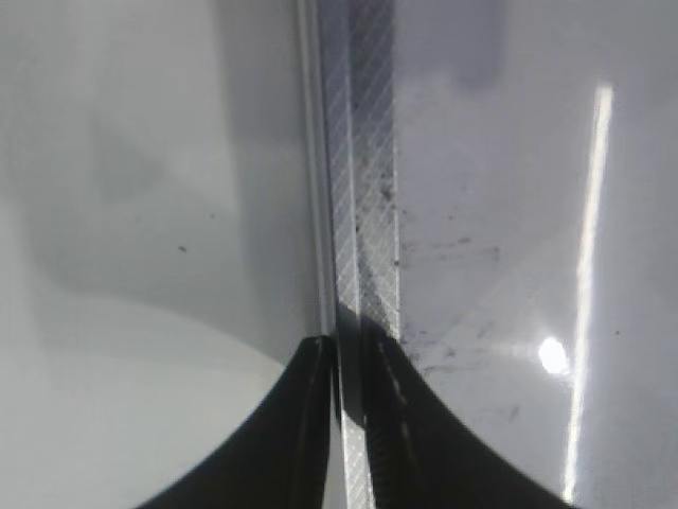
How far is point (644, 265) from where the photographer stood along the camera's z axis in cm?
13.4

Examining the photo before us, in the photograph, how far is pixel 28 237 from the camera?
0.100 meters

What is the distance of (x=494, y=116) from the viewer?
0.110m

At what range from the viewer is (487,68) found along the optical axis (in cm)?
10.7

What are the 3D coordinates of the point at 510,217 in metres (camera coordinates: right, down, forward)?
(0.039, -0.004, 0.119)

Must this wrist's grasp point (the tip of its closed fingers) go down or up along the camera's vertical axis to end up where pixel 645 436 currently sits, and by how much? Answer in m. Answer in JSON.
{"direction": "down", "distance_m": 0.024}

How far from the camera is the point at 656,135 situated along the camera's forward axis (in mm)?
123

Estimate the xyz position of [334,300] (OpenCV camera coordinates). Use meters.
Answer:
(-0.001, 0.014, 0.113)

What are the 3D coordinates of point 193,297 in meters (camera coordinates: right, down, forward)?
(-0.032, 0.013, 0.113)

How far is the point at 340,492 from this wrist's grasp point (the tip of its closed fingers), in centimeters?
3.4

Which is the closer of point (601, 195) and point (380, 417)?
point (380, 417)

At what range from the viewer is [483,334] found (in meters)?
0.127

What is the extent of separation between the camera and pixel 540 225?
0.122 meters

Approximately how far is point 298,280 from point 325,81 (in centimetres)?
4.4

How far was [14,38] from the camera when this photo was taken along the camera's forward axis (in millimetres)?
90

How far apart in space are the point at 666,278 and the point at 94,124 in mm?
141

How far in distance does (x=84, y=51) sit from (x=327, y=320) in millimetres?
71

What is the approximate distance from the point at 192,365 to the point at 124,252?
0.098 ft

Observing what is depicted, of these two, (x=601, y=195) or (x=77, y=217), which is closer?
(x=77, y=217)

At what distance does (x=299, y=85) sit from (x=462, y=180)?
4.0 centimetres

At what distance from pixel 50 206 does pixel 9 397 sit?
0.042m

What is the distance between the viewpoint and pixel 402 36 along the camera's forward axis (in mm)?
101

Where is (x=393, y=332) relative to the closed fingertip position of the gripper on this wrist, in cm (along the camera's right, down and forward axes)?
(1.0, -1.4, -0.2)

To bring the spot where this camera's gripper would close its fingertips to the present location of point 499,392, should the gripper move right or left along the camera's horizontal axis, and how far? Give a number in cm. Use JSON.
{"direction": "right", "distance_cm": 3.8}
